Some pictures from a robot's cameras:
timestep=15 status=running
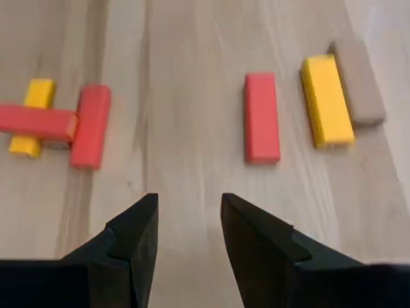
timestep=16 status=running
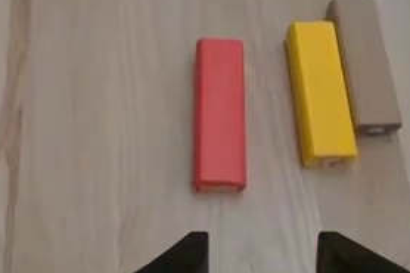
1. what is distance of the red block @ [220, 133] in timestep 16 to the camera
About 22.1 cm.
